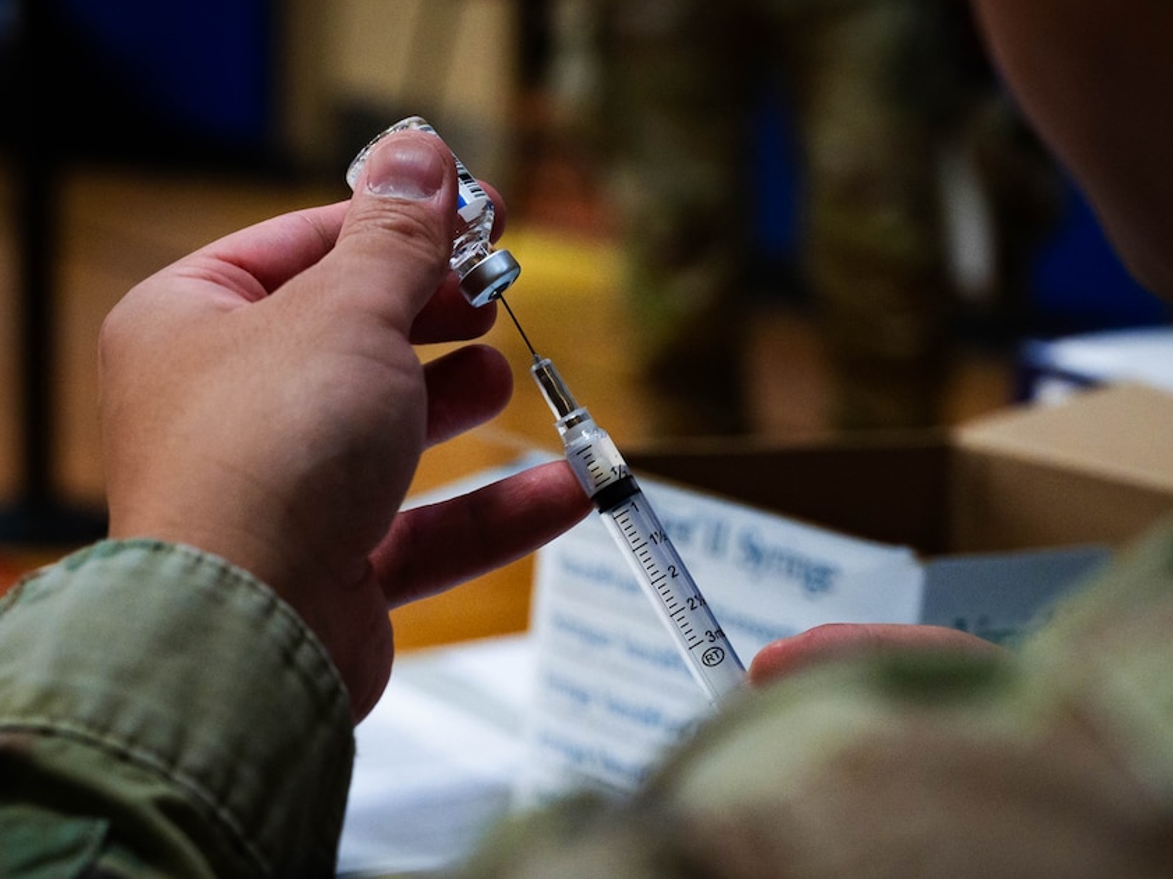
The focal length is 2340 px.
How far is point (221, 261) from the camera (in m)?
0.52
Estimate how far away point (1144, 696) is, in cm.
33.4
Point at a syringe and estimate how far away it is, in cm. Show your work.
Position in the image: (640, 535)
Endpoints: (502, 296), (731, 689)
Apparent span = sqrt((731 - 502)**2 + (689 - 296)**2) = 455 px
Real span ~ 10.7 cm
Depth = focal length * real span / apparent span = 2340 * 10.7 / 455 = 55.0 cm
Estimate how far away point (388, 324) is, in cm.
47.5
